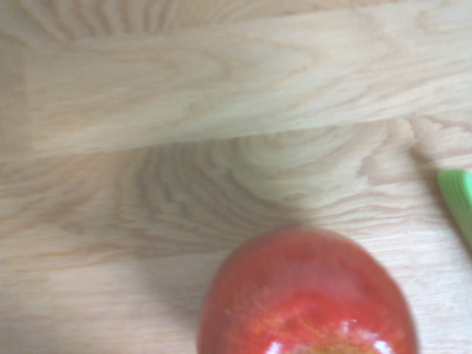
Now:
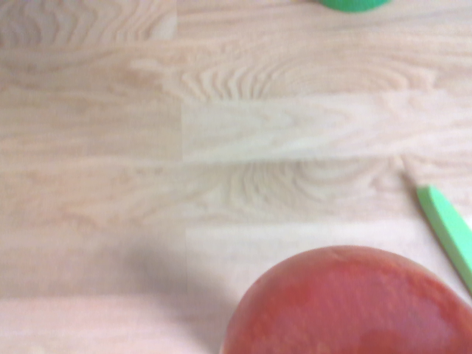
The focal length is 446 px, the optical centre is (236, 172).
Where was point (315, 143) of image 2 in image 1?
[262, 106]
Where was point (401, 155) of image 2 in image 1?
[409, 118]
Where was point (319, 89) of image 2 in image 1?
[263, 10]
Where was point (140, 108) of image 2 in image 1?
out of view
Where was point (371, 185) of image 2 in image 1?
[360, 171]
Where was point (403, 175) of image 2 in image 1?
[413, 151]
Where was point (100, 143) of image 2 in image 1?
out of view
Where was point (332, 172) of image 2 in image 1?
[294, 155]
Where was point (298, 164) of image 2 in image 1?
[235, 144]
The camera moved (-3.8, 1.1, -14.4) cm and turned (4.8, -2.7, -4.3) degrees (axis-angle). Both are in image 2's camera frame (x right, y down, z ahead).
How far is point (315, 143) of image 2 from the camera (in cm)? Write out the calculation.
Match in image 1: (262, 106)
Lens distortion: small
Corrected for the turn = (262, 106) rotated by (-4.8, 2.7, 4.3) degrees = (286, 146)
Parallax in x = 286 - 315 = -29 px
Pixels from centre = 286 - 236 = 50 px
Depth = (focal length * move right - pixels from centre * move ahead) / parallax = (446 * (-3.8) - 50 * (-14.4)) / (-29) = (-1694.8 - (-720)) / (-29) = -974.8 / (-29) = 33.6 cm
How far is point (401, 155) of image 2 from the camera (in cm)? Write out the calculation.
Match in image 1: (409, 118)
Lens distortion: small
Corrected for the turn = (409, 118) rotated by (-4.8, 2.7, 4.3) degrees = (435, 169)
Parallax in x = 435 - 401 = 34 px
Pixels from centre = 435 - 236 = 199 px
Depth = (focal length * move right - pixels from centre * move ahead) / parallax = (446 * (-3.8) - 199 * (-14.4)) / 34 = (-1694.8 - (-2865.6)) / 34 = 1170.8 / 34 = 34.4 cm
